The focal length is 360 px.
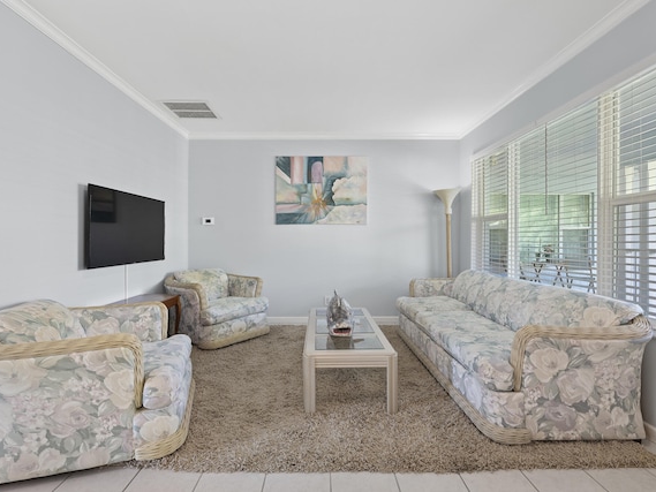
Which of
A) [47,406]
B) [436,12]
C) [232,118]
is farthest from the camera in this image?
[232,118]

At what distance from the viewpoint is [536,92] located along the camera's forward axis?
310 centimetres

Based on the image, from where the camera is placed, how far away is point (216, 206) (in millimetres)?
4719

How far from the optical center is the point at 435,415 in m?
2.29

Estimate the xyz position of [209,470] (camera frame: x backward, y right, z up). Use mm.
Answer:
(-1785, -595, -1126)

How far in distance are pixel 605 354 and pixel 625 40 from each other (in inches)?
75.5

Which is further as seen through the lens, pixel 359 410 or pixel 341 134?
pixel 341 134

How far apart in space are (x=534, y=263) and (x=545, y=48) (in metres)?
1.74

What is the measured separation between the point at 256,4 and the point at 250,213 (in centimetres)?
283

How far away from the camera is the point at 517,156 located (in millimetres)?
3513

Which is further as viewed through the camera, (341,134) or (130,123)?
(341,134)

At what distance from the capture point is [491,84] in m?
3.25

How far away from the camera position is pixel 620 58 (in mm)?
2267

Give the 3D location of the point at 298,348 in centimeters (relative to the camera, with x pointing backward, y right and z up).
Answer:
(-374, -32, -108)

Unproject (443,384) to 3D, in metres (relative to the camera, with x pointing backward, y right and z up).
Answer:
(-2.66, 0.86, -1.03)

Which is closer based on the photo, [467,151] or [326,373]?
[326,373]

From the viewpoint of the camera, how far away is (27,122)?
2.24 meters

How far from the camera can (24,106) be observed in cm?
222

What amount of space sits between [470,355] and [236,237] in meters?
3.36

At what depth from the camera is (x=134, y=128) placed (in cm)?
348

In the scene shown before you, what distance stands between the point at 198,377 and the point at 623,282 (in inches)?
125

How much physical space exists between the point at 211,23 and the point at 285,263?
9.67ft

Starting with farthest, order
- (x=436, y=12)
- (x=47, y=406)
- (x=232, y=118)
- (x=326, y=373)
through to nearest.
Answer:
(x=232, y=118) > (x=326, y=373) > (x=436, y=12) > (x=47, y=406)
